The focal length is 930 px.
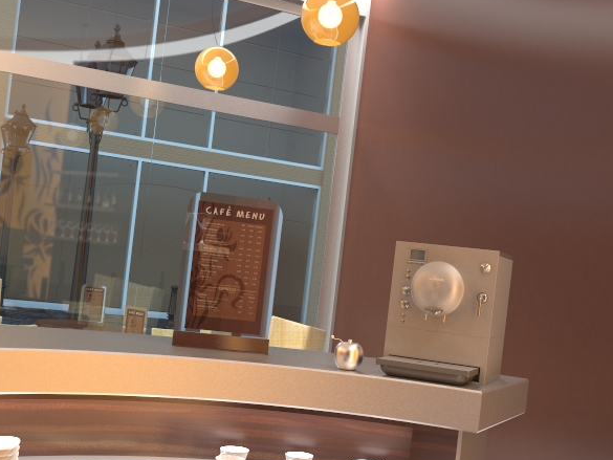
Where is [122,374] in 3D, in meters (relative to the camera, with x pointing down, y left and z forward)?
(0.34, 0.43, 2.16)

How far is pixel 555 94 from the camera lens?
528 cm

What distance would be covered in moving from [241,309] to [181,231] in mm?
4872

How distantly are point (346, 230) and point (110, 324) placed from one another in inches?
81.6

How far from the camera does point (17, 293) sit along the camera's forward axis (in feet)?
22.3

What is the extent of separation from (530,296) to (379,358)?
125 inches

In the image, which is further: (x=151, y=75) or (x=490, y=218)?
(x=151, y=75)

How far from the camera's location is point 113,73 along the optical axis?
708 cm

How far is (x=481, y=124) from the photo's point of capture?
19.9ft

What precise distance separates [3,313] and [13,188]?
0.91m

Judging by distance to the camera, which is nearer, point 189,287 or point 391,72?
point 189,287

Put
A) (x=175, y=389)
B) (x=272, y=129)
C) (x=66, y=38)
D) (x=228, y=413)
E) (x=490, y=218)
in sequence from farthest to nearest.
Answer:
(x=272, y=129) → (x=66, y=38) → (x=490, y=218) → (x=228, y=413) → (x=175, y=389)

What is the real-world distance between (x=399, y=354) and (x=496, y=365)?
28cm

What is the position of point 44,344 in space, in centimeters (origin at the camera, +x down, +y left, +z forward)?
(26, 60, 216)

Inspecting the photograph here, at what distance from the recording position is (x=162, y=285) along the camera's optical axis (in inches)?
285

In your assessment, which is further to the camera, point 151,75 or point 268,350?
point 151,75

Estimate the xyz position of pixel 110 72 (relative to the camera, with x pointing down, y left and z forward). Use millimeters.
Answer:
(-1172, 1463, 7064)

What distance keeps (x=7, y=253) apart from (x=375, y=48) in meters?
3.31

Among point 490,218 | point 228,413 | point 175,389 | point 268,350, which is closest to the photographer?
point 175,389

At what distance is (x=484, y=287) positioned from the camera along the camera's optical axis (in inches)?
91.6

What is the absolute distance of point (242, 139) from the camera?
24.6 ft

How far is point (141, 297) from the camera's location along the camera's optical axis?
7.18m

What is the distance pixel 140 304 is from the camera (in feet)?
23.5
